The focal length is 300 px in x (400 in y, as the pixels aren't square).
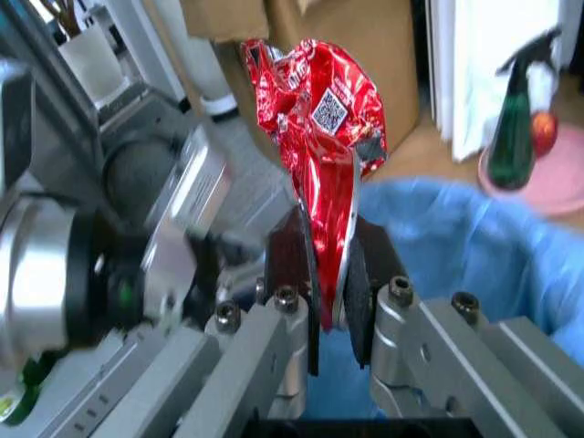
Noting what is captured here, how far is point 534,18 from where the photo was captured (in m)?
0.55

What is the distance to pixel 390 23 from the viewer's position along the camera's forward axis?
68.7 cm

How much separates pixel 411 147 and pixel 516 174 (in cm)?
26.9

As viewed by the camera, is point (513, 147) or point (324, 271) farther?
point (513, 147)

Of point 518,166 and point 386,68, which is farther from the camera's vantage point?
point 386,68

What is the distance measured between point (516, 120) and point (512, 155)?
0.177ft

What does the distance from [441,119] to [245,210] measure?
1.964 feet

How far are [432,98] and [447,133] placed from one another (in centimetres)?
8.7

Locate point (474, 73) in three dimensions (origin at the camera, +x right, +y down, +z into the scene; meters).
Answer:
(0.393, -0.236, 0.623)

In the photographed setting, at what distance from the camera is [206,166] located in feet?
0.55

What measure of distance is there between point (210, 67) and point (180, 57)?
16.4cm

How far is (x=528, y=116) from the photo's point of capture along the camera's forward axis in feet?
1.81

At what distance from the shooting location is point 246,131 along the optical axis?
1272 mm

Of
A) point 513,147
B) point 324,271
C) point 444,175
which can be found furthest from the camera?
point 444,175

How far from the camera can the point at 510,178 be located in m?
0.60

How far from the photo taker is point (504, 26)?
57.3cm

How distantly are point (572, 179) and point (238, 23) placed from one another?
716 mm

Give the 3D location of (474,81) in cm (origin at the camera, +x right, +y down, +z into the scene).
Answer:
(39.7, -22.5, 63.0)

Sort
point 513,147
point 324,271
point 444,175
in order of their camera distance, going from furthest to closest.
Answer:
point 444,175, point 513,147, point 324,271

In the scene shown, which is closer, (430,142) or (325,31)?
(325,31)

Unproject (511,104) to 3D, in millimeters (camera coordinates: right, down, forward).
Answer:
(414, -163, 546)

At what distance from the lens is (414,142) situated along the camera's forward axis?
826 millimetres

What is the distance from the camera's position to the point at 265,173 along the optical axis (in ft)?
3.37
